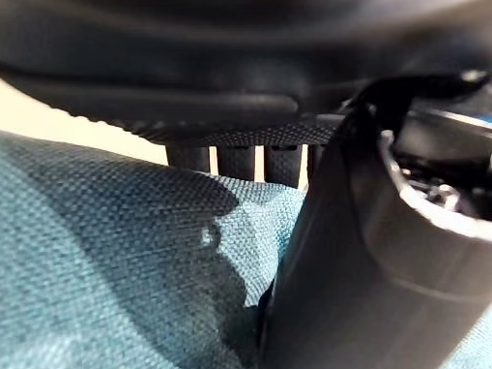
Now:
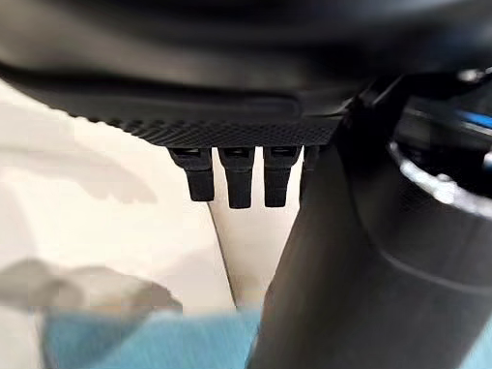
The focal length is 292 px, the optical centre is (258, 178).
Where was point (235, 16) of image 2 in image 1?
on the gripper
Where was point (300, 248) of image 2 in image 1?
on the gripper
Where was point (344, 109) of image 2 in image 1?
on the gripper
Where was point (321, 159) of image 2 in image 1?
on the gripper
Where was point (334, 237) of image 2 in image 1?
on the gripper
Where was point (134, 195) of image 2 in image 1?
hidden
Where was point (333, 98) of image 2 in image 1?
on the gripper
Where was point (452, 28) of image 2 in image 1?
on the gripper
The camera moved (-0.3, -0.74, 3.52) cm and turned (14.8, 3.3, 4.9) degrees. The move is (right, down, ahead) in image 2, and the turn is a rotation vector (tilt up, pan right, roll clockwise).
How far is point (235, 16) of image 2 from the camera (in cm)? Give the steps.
Match in image 1: it moves with the camera, so can't triangulate
Depth by eye ≈ 4.3 cm
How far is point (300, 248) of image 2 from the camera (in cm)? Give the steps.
Match in image 1: it moves with the camera, so can't triangulate
Depth by eye ≈ 7.3 cm
